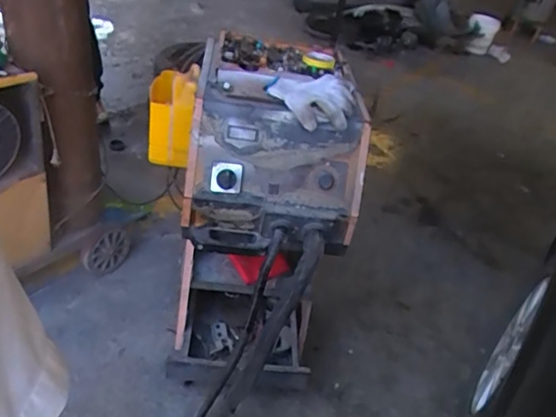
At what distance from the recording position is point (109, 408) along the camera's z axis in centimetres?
142.6

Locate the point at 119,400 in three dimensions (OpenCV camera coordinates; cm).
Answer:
(-44.9, 54.1, 144.3)

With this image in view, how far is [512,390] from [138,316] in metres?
1.100

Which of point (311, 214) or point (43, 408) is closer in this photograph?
point (43, 408)

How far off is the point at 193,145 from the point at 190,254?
0.388 meters

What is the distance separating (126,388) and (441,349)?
0.971 metres

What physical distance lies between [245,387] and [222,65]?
2.450ft

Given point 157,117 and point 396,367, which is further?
point 396,367

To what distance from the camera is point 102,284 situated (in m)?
1.700

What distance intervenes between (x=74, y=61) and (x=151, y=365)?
0.882 meters

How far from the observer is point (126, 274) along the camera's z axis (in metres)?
1.746

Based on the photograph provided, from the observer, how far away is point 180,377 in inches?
54.92

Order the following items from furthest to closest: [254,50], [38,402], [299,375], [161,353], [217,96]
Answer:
[161,353]
[299,375]
[254,50]
[217,96]
[38,402]

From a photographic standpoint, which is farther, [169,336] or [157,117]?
[169,336]

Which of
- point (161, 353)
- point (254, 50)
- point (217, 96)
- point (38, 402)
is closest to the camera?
point (38, 402)

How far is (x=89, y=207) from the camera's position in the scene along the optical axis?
1.625m

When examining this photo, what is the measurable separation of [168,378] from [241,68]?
894 mm

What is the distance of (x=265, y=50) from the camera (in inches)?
47.64

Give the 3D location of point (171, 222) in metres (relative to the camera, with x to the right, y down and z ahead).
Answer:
(-0.417, 0.055, 1.996)

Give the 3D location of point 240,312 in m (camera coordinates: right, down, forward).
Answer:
(-0.113, 0.312, 1.537)

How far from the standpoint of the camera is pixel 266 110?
1.034m

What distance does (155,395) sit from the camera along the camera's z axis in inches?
57.06

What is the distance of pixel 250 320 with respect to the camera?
114.0 centimetres
